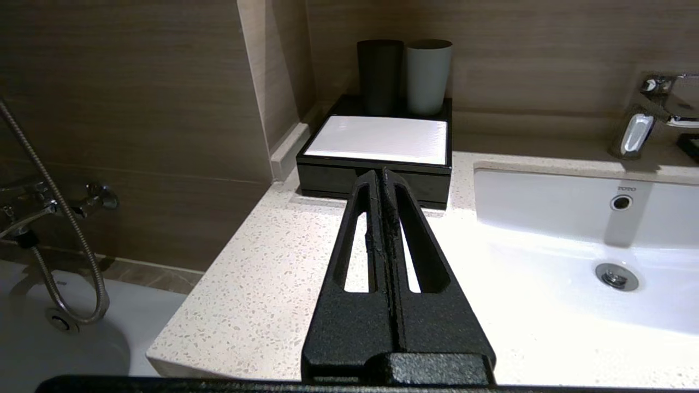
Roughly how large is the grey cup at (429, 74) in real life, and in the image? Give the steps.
Physical size ~ 12.7 cm
Opposite edges: (429, 39), (429, 115)
Size in the image = 115 - 39 = 76 px
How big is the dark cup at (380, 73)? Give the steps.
Physical size ~ 12.0 cm
Opposite edges: (380, 40), (380, 115)
Size in the image = 115 - 40 = 75 px
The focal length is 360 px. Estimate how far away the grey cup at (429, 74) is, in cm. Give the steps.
Distance from the camera = focal length * physical size / size in the image = 360 * 12.7 / 76 = 60.2 cm
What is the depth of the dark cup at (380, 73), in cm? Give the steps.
Distance from the camera = focal length * physical size / size in the image = 360 * 12.0 / 75 = 57.6 cm
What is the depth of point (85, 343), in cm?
70.8
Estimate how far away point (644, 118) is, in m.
0.53
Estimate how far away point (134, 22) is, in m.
0.48
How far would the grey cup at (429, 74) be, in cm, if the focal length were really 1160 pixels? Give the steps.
Distance from the camera = focal length * physical size / size in the image = 1160 * 12.7 / 76 = 193.8 cm
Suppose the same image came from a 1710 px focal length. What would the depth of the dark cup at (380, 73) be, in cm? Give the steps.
Distance from the camera = focal length * physical size / size in the image = 1710 * 12.0 / 75 = 273.6 cm
